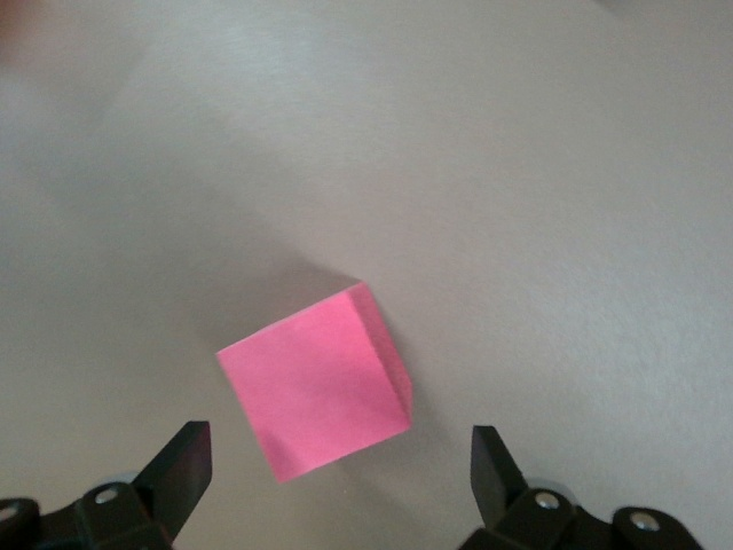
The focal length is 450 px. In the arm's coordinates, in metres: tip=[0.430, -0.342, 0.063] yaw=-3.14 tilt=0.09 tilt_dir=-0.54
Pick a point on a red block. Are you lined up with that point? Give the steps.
Red block: at (315, 395)
Spot straight below the gripper: (345, 438)
Error right in the image ~ -0.011 m
Error up in the image ~ 0.017 m
Image right, in the arm's axes = (cos(yaw), sin(yaw)) = (cos(-3.14), sin(-3.14)) = (-1.000, -0.002)
Image up, in the arm's axes = (-sin(yaw), cos(yaw)) = (0.002, -1.000)
Move = error right * image right + error up * image up = -0.011 * (-1.000, -0.002) + 0.017 * (0.002, -1.000) = (0.011, -0.017) m
New position = tip + move = (0.430, -0.342) + (0.011, -0.017) = (0.441, -0.359) m
Length of the move = sqrt(0.011**2 + (-0.017)**2) = 0.02025 m
Lined up (within 0.02 m)? 0.02025 >= 0.02, so no
